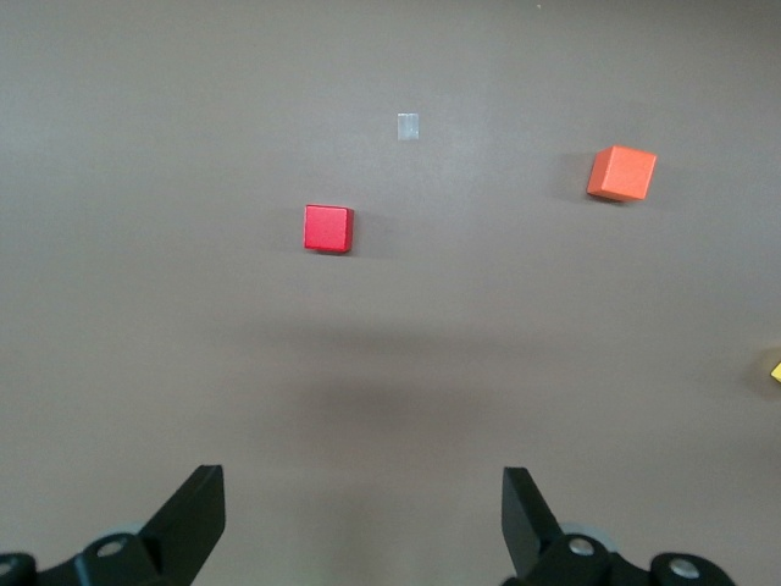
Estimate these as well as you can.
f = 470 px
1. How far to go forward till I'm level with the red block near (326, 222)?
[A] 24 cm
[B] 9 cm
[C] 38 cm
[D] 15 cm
C
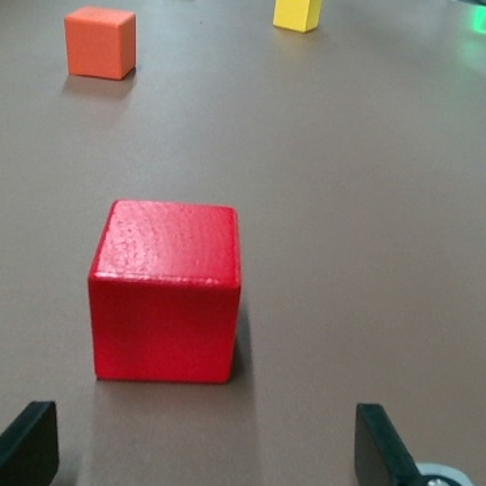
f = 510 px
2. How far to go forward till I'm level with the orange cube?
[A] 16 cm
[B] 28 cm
B
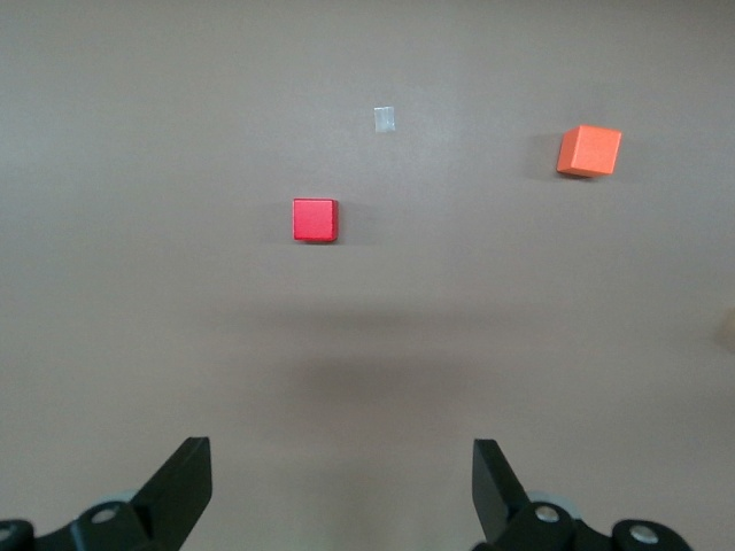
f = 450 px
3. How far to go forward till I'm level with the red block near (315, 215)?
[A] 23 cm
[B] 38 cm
B
